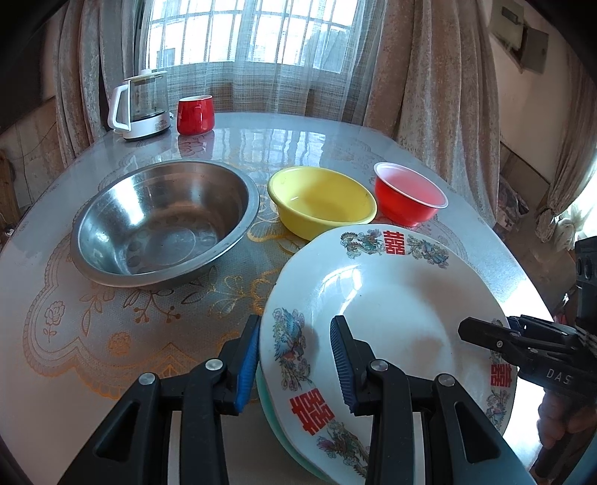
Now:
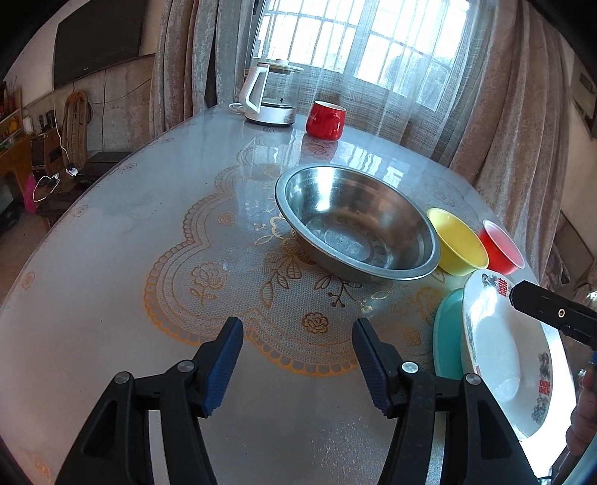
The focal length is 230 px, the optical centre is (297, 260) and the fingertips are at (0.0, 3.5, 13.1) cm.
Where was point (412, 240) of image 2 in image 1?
[235, 210]
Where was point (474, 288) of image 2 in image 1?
[312, 256]
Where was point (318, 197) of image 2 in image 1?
[127, 213]
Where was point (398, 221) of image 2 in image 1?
[211, 194]
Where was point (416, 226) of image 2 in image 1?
[234, 192]
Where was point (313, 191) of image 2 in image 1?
[117, 210]
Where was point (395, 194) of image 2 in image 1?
[204, 166]
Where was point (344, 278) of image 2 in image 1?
[151, 288]
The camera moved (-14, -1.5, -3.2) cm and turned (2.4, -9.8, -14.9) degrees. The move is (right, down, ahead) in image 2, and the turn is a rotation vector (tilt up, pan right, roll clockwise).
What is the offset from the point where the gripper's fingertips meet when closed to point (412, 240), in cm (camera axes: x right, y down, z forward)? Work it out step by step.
Same point in image 1: (235, 210)
Lens distortion: too large to triangulate
Estimated depth ≈ 23.6 cm
Right of the camera ≈ 13.1 cm
Down from the camera ≈ -2.3 cm
From the fingertips = (right, down, depth) − fingertips = (13.1, -2.3, 23.6) − (0.0, 3.5, 13.1) = (13.1, -5.8, 10.5) cm
Between the fingers? no
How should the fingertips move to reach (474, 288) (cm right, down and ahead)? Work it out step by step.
Same point in image 1: (312, 256)
Lens distortion: too large to triangulate
Estimated depth ≈ 17.9 cm
Right of the camera ≈ 17.9 cm
Down from the camera ≈ 2.9 cm
From the fingertips = (right, down, depth) − fingertips = (17.9, 2.9, 17.9) − (0.0, 3.5, 13.1) = (17.9, -0.6, 4.8) cm
Between the fingers? no
